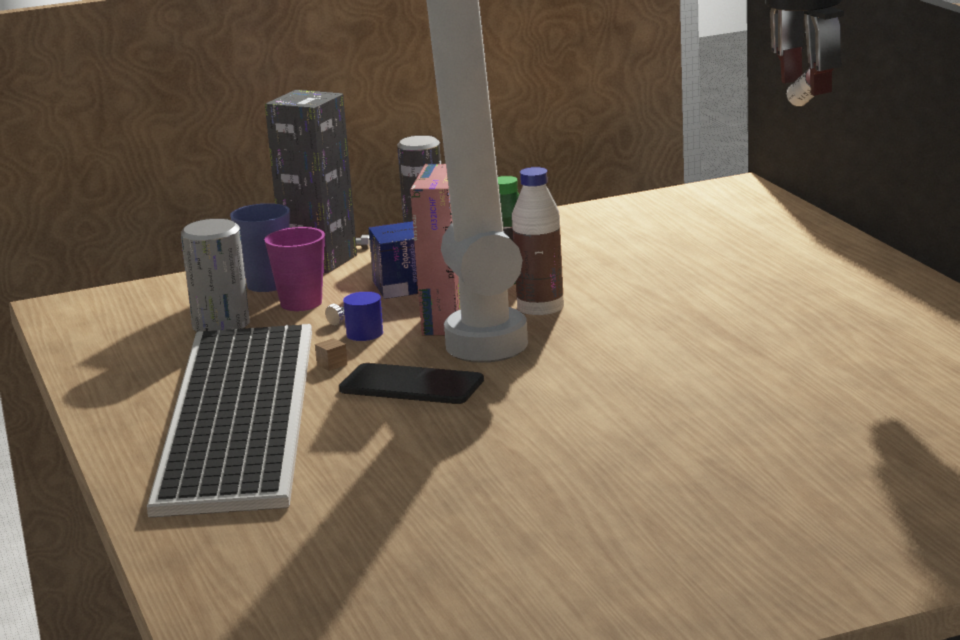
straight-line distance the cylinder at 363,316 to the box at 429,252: 0.10 meters
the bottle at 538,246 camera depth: 2.15 meters
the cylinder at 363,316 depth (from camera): 2.13 meters
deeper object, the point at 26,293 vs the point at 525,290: the point at 26,293
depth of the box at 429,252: 2.10 meters
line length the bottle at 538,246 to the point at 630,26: 0.74 meters
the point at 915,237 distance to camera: 2.26 meters
